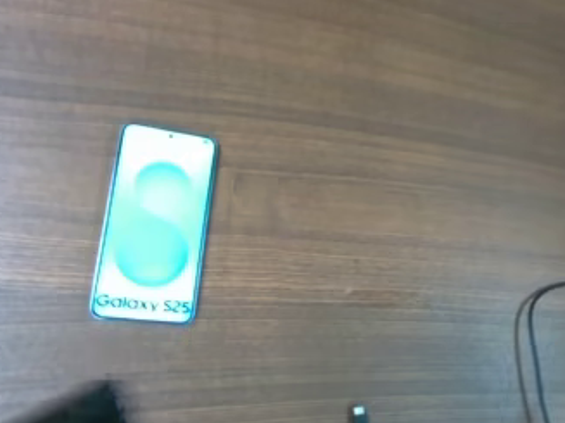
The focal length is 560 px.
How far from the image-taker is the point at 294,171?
1.585 ft

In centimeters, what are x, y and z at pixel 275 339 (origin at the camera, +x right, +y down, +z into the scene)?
(-0.4, 10.2, 45.7)

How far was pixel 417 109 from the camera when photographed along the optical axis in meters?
0.522

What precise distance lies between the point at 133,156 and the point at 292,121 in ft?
0.430

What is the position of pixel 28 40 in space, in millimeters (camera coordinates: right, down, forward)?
(-182, -125, 451)

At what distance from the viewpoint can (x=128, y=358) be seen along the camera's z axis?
16.94 inches

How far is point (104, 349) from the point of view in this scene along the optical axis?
42.8cm

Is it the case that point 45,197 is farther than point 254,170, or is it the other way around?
point 254,170

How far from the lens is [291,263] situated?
470 millimetres

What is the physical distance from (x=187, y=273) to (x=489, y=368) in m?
0.286

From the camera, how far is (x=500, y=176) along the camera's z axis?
53.4 centimetres

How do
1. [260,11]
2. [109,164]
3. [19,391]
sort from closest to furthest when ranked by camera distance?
1. [19,391]
2. [109,164]
3. [260,11]

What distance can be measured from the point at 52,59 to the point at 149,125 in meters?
0.081

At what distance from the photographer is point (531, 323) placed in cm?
51.6

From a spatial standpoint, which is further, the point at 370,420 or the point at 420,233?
the point at 420,233

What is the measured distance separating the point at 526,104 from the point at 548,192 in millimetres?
96

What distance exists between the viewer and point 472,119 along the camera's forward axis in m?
0.536

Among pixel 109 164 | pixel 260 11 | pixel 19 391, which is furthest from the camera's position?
pixel 260 11

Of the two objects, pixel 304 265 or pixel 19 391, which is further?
pixel 304 265

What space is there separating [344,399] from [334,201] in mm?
167

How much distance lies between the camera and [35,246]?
0.429 metres

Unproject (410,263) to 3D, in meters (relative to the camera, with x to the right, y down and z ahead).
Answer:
(0.116, 0.047, 0.495)

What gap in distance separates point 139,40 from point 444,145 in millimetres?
281
